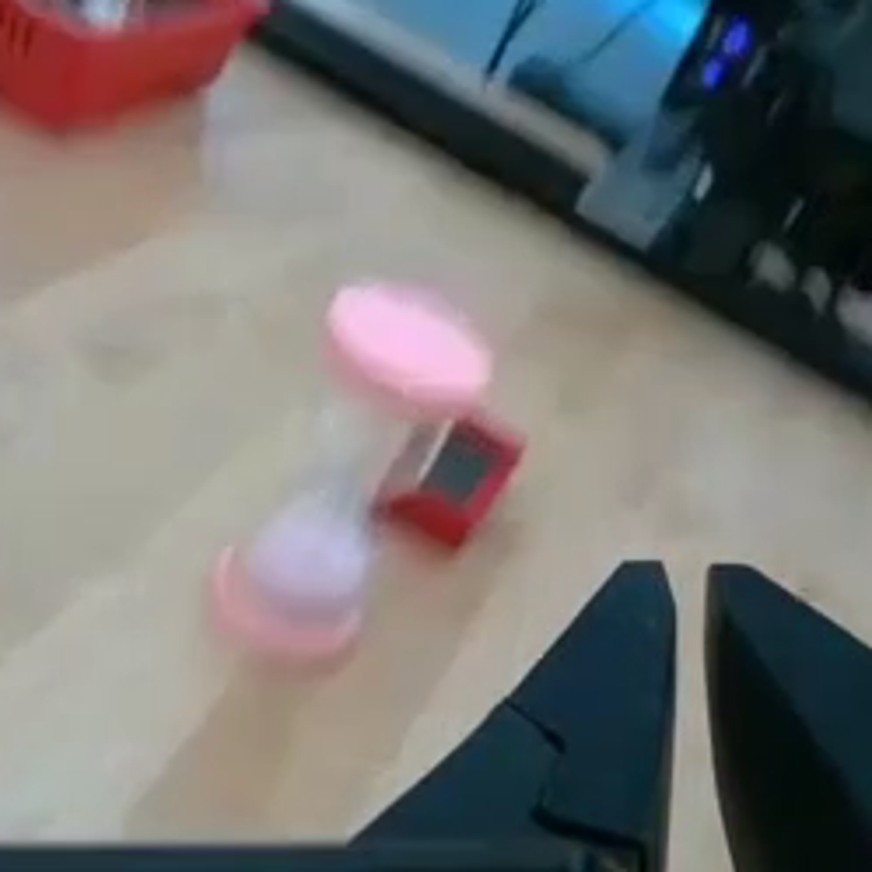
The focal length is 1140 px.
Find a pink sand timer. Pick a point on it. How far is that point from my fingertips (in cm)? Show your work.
Where the fingertips would meet: at (685, 603), depth ~ 11.0 cm
Pink sand timer: at (411, 358), depth ~ 27.6 cm
Ahead = object depth - fingertip depth = 27.6 - 11.0 = 16.6 cm
Right of the fingertips ~ -5.1 cm
Down from the fingertips ~ -3.0 cm
Total distance = sqrt(ahead**2 + right**2 + down**2) = sqrt(16.6**2 + (-5.1)**2 + (-3.0)**2) = 17.6 cm
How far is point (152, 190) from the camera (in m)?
0.481
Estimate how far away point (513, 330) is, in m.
0.534
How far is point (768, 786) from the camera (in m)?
0.082
